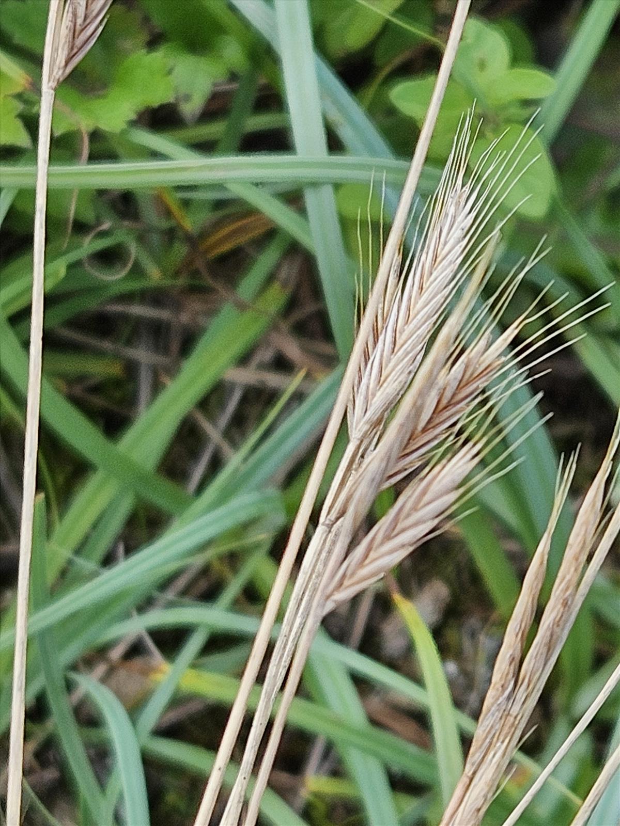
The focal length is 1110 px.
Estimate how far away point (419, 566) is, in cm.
13.9
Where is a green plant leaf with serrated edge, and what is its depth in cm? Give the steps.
Location: (120, 96)
Endpoints: (53, 128), (169, 69)
Apparent size = sqrt((169 - 53)^2 + (128 - 69)^2) = 130 px
Physical size ≈ 1.4 cm
Distance = focal length * physical size / apparent size = 1110 * 1.4 / 130 = 12.0 cm
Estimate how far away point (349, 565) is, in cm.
10.1
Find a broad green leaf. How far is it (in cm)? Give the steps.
Location: (436, 700)
Endpoints: (412, 602), (448, 802)
Apparent size = sqrt((448 - 412)^2 + (802 - 602)^2) = 203 px
Physical size ≈ 2.1 cm
Distance = focal length * physical size / apparent size = 1110 * 2.1 / 203 = 11.5 cm
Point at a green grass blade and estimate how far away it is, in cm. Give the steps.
Location: (322, 645)
Endpoints: (123, 620), (578, 798)
Apparent size = sqrt((578 - 123)^2 + (798 - 620)^2) = 489 px
Physical size ≈ 5.5 cm
Distance = focal length * physical size / apparent size = 1110 * 5.5 / 489 = 12.5 cm
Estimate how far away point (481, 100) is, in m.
0.114
